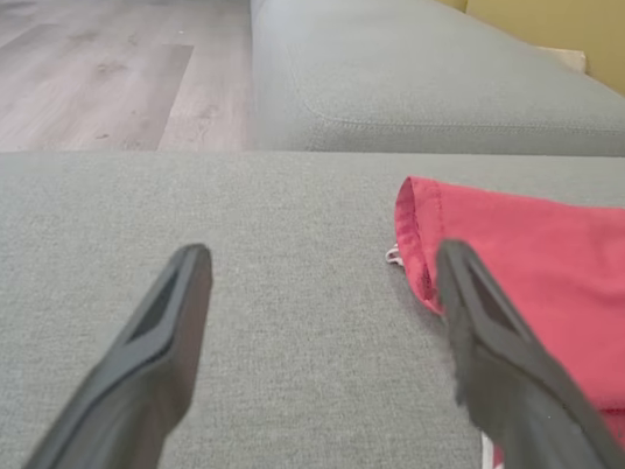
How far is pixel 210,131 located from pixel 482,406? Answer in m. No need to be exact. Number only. 1.54
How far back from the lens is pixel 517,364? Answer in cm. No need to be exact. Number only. 7
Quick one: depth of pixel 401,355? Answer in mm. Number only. 280
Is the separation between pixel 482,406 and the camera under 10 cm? Yes.
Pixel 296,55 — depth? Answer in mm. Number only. 955
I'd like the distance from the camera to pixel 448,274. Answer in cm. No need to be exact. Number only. 10
